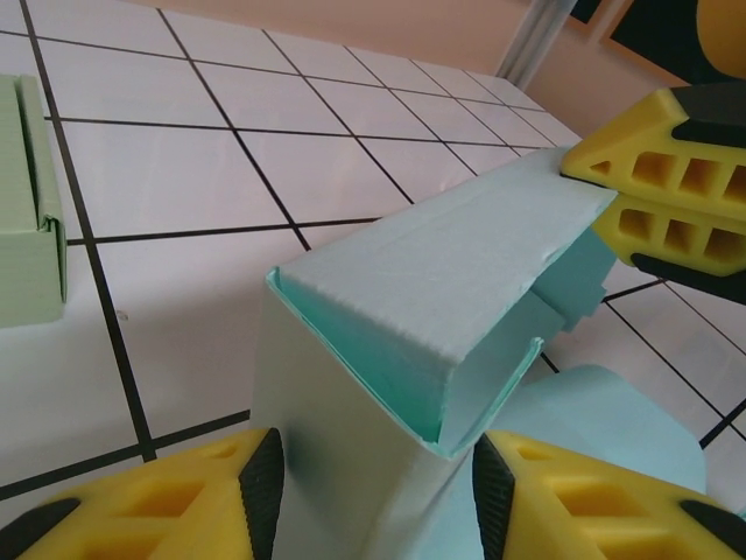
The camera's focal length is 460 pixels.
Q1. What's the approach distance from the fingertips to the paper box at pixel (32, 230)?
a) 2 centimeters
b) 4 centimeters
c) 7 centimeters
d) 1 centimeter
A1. c)

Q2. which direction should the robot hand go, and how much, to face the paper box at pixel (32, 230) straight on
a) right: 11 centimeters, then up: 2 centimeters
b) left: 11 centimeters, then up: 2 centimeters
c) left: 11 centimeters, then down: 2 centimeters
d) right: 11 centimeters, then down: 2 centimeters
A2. b)

